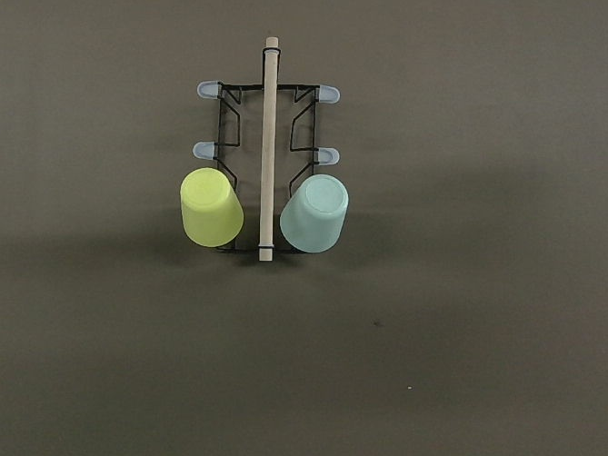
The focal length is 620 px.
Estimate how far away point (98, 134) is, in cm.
86.7
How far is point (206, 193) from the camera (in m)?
0.703
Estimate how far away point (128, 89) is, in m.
0.875
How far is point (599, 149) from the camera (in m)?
0.856
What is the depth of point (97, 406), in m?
0.818
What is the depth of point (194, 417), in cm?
81.7
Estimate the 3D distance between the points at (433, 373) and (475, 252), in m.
0.170
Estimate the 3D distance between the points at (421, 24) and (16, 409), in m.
0.757
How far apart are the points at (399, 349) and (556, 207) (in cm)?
28.8
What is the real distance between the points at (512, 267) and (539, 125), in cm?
20.0
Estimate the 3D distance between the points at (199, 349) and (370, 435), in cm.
25.1
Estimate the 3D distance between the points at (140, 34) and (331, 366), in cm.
52.7
